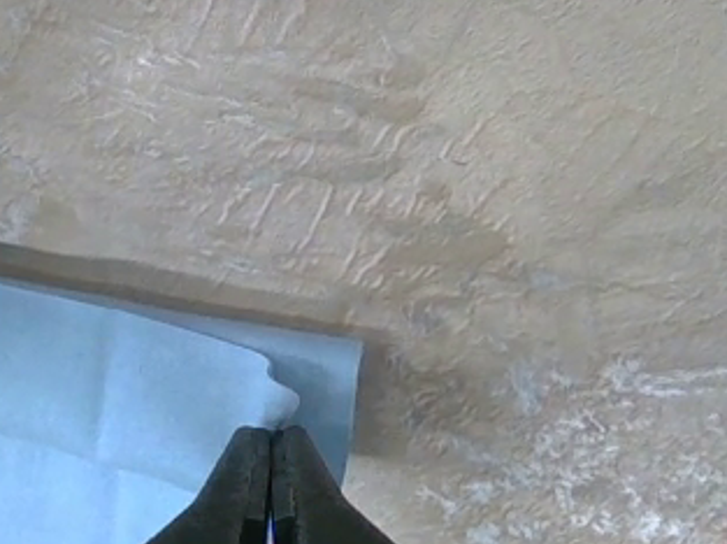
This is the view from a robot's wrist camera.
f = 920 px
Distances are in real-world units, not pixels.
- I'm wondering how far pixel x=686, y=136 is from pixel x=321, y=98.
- Approximately 5.7 centimeters
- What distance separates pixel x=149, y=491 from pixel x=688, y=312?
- Approximately 9.8 centimeters
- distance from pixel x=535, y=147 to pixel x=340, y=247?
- Approximately 3.5 centimeters
